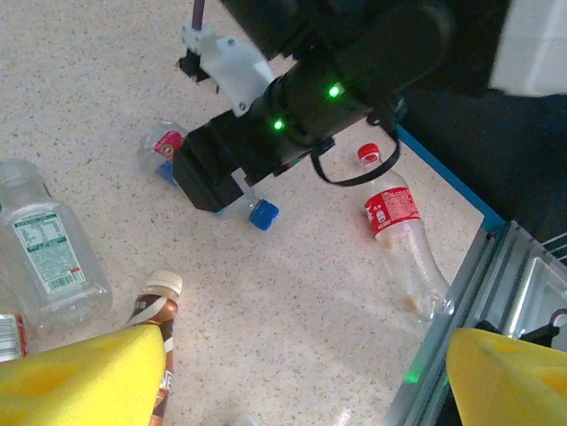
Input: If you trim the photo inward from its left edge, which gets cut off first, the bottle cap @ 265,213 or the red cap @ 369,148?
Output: the bottle cap
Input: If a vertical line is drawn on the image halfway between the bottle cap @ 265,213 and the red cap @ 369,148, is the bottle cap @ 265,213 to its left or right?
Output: left
